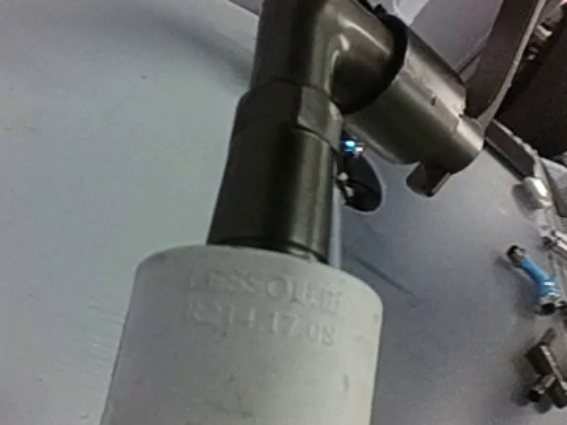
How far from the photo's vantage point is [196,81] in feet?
1.844

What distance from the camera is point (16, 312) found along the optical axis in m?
0.329

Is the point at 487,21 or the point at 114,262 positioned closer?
the point at 114,262

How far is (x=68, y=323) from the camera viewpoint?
348 mm

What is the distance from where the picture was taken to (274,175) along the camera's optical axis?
89mm

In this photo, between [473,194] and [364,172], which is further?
[473,194]

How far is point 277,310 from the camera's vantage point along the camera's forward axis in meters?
0.067

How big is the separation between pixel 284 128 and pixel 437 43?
2.471 feet

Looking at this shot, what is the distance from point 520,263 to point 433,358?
0.813 ft

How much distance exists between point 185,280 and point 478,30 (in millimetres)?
797

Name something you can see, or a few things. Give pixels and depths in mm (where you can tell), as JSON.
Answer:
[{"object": "fitting", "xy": [246, 372], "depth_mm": 63}, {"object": "faucet", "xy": [333, 84]}]

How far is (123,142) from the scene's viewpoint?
1.512 feet

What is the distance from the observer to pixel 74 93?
458 millimetres

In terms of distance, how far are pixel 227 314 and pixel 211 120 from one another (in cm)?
49.2

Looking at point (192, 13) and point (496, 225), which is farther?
point (496, 225)

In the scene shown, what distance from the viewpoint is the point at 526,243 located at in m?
0.774

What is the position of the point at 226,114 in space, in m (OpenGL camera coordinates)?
(-0.060, 0.104, -0.561)

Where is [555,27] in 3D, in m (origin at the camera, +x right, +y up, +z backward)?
(0.707, 0.459, -1.205)
